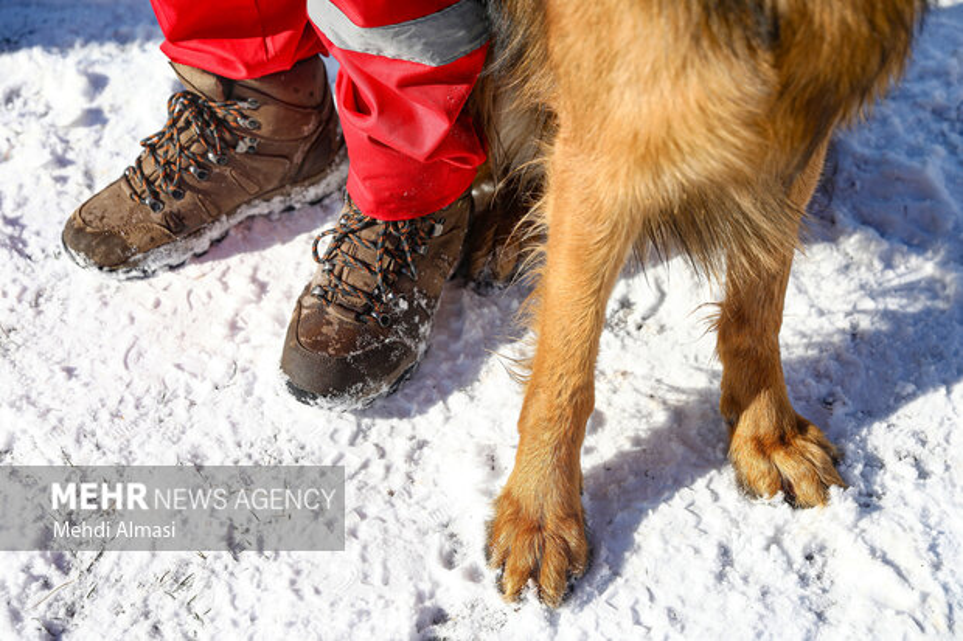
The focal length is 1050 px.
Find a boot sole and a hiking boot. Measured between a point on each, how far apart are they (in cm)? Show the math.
Boot sole: at (229, 221), depth: about 102.6 cm
Hiking boot: at (215, 168), depth: about 99.8 cm
Gap in the image plane: about 4.8 cm
Depth gap = 102.6 - 99.8 = 2.8 cm
Distance = sqrt(gap in the image plane^2 + depth gap^2) = sqrt(4.8^2 + 2.8^2) = 5.6 cm
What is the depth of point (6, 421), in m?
0.89
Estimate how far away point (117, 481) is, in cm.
86.4
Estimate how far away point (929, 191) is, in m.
1.05
